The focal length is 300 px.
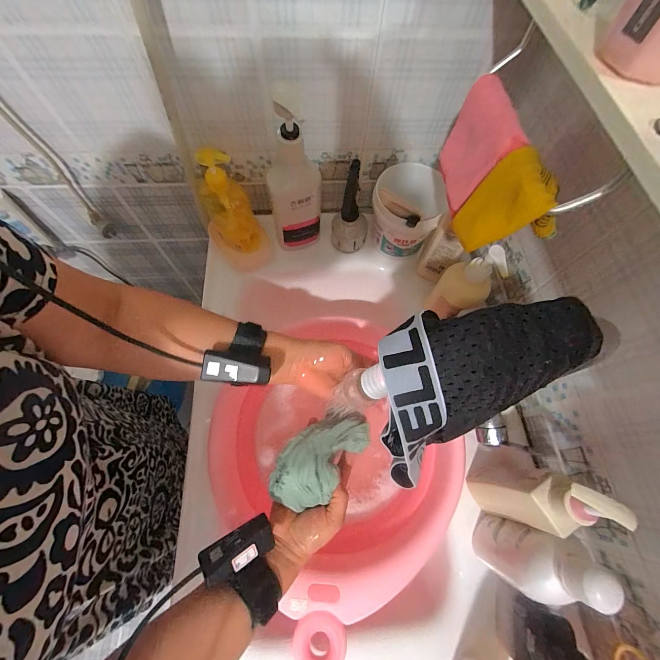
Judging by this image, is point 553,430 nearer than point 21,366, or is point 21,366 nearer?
point 21,366

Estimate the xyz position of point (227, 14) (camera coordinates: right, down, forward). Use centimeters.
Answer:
(-11.7, -36.1, 34.0)

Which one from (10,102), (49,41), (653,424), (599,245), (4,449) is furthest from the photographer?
(10,102)

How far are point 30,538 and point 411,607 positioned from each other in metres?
0.44

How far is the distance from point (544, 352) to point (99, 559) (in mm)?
508

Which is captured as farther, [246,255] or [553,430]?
[246,255]

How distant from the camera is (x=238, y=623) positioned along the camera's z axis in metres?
0.28

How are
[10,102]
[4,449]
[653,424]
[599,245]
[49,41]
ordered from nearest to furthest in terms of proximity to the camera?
[4,449]
[653,424]
[599,245]
[49,41]
[10,102]

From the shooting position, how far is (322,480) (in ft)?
1.13

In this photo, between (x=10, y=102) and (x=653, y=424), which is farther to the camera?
(x=10, y=102)

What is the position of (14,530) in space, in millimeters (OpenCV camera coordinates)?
(-197, 126, 185)

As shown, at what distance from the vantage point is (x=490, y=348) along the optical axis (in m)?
0.18

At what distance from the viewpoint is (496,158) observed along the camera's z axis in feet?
0.92

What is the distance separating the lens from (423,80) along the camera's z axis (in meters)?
0.40

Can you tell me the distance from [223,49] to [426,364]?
1.498ft

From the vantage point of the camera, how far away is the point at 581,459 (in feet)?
1.14

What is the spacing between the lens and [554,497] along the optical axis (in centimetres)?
28.1

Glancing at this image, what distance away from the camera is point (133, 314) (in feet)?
0.99

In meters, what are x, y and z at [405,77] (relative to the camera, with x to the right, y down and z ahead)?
(0.102, -0.342, 0.401)

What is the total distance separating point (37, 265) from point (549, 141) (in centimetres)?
53.3

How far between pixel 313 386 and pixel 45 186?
0.61 metres

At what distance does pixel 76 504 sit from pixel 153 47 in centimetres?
50.2

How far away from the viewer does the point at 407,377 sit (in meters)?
0.19
